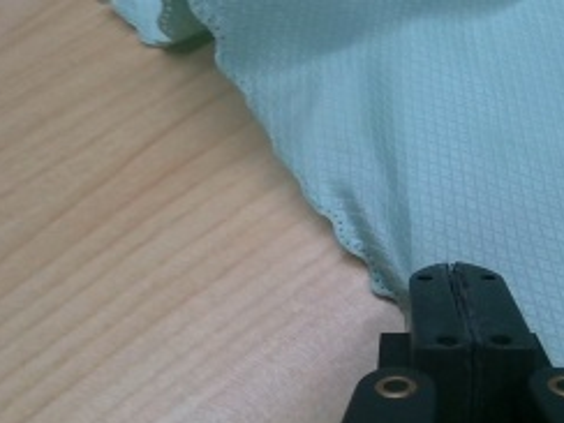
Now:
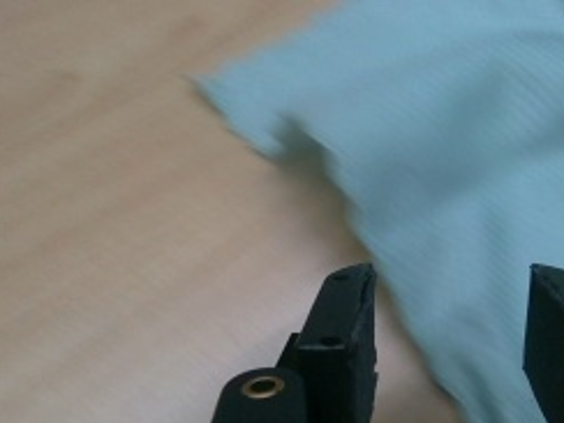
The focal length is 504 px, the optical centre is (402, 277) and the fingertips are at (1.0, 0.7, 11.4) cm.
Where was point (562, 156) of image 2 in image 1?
[460, 8]
